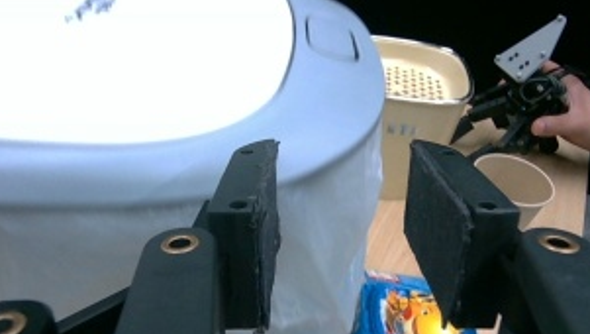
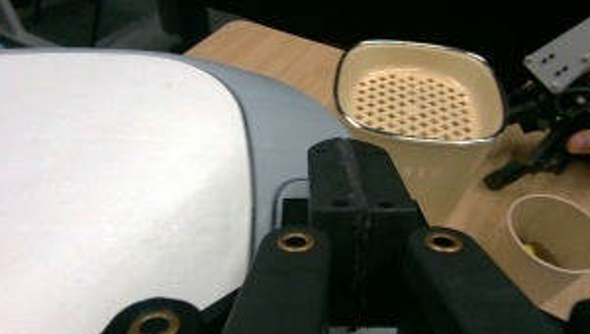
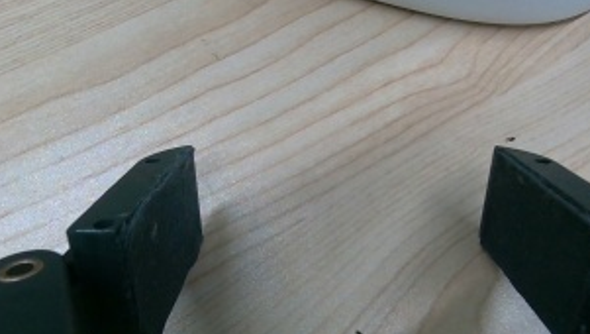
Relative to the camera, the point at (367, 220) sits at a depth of 10.6 centimetres.
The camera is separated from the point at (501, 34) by 13.4 centimetres.
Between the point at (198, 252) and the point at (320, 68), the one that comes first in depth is the point at (198, 252).
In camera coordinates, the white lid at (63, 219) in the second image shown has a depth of 10.7 centimetres.
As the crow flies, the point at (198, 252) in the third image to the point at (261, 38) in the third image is 6.9 centimetres.
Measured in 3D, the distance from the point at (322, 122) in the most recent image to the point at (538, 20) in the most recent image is 7.7 centimetres.
